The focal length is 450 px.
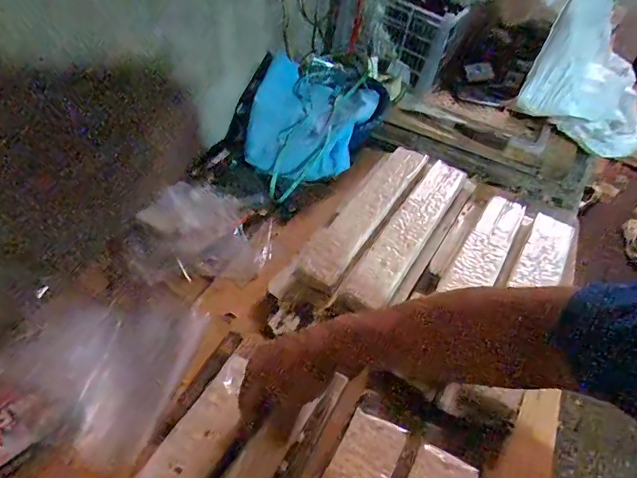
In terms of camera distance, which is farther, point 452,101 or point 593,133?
point 452,101

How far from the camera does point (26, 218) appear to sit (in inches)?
25.27

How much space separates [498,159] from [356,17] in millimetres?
447

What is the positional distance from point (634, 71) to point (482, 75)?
0.415 m

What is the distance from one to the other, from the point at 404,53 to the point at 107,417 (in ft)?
3.034

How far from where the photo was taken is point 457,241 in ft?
2.542

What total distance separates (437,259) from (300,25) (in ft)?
2.033

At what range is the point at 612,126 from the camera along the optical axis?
0.953 m

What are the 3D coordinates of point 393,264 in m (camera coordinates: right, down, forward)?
(0.114, 0.039, 0.675)

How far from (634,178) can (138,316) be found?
2.287m

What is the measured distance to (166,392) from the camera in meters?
0.585

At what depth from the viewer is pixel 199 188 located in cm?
79.9

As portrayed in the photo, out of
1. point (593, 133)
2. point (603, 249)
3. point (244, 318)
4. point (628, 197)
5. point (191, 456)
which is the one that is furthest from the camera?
point (628, 197)

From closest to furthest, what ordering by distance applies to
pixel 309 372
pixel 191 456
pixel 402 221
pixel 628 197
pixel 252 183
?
1. pixel 191 456
2. pixel 309 372
3. pixel 402 221
4. pixel 252 183
5. pixel 628 197

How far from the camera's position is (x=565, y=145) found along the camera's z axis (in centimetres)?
99.3

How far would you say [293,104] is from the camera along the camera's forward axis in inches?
35.59

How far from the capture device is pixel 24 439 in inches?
20.85

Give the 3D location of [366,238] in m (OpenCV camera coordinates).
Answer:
(0.078, -0.001, 0.732)

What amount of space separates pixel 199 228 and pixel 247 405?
13.93 inches

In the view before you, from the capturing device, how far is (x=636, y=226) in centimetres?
191.3

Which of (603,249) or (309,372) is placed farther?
(603,249)

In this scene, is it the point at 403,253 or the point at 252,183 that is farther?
the point at 252,183

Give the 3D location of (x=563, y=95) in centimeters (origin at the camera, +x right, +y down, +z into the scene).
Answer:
(47.1, -27.6, 84.3)
